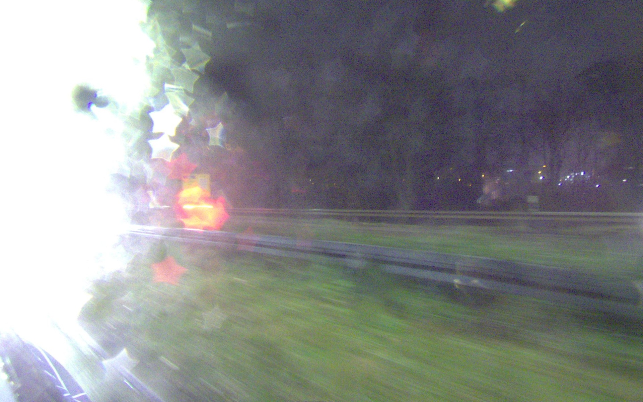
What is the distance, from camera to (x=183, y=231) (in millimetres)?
6846

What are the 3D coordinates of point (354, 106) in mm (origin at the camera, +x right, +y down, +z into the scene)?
(276, -668, 2451)

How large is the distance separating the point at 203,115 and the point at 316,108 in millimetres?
724

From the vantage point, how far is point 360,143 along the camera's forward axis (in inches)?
855

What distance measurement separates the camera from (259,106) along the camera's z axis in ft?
7.14

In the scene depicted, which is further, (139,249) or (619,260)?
(139,249)

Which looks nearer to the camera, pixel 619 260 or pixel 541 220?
pixel 619 260

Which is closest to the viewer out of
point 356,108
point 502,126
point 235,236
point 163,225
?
point 356,108

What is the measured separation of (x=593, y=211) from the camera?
36.8ft

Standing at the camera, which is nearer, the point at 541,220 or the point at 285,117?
the point at 285,117

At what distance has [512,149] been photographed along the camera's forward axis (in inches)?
1215

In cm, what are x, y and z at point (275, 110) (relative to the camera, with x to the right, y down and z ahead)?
(-27, -57, 216)

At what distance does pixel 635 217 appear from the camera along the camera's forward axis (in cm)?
1061

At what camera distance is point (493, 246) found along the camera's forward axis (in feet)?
10.8

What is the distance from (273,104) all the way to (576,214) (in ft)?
43.4

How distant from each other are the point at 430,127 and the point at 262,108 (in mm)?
15126

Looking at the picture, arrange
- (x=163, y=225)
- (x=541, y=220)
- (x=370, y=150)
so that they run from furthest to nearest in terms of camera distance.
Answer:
(x=370, y=150) → (x=541, y=220) → (x=163, y=225)

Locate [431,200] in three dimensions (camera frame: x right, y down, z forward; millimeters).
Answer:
(7450, 46, 21580)

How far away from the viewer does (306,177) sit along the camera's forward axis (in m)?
25.0

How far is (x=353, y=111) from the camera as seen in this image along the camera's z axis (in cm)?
242

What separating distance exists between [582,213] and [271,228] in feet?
37.5

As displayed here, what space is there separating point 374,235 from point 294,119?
283 cm

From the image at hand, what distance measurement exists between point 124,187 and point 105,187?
70.3ft
